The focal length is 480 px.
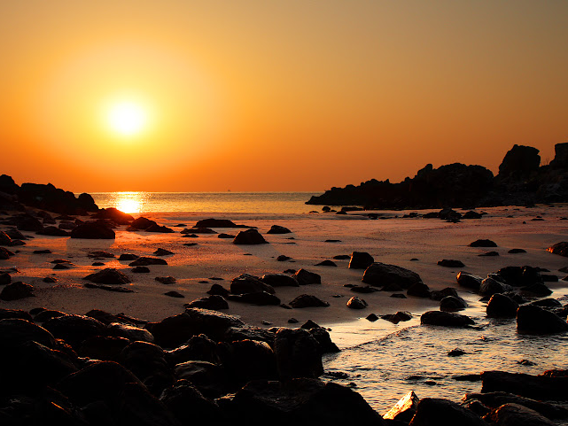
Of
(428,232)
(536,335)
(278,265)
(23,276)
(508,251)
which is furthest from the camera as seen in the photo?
(428,232)

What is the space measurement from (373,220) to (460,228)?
34.3 feet

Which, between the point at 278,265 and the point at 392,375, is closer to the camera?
the point at 392,375

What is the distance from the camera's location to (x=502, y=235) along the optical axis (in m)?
17.8

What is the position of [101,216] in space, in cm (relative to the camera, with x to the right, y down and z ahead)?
(-1042, 21, 2739)

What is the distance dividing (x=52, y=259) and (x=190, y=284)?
425cm

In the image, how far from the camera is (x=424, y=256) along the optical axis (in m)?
13.3

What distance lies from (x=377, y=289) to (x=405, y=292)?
1.63ft

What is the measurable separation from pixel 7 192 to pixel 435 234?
28148 millimetres

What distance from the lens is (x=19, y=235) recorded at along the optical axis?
14.6 m

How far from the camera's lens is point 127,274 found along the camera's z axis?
937 cm

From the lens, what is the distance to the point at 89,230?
53.1 ft

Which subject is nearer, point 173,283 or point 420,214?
point 173,283

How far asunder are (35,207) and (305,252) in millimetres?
24619

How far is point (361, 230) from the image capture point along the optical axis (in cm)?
2183

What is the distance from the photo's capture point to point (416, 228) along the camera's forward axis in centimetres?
2216

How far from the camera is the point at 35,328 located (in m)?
4.42

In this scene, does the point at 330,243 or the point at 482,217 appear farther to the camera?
the point at 482,217

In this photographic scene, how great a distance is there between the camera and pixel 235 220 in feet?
102

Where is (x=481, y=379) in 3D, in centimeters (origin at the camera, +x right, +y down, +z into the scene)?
(190, 161, 469)

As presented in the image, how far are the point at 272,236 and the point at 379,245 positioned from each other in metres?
4.90

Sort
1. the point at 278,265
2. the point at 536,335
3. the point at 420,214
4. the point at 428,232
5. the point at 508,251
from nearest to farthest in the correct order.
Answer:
1. the point at 536,335
2. the point at 278,265
3. the point at 508,251
4. the point at 428,232
5. the point at 420,214

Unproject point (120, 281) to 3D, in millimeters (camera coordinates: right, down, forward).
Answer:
(-2838, 1182, 8309)
